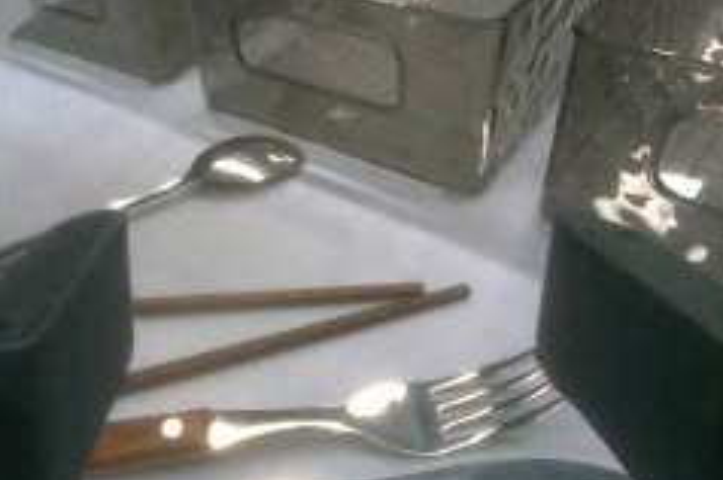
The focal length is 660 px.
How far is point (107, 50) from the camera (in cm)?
37.1
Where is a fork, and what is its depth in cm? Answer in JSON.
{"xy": [420, 417], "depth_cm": 19.4}
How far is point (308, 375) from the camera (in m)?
0.211
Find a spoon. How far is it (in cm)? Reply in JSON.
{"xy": [247, 162], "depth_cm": 29.8}
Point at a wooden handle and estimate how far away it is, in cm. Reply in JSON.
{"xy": [156, 438], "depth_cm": 18.4}
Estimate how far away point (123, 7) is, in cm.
33.9
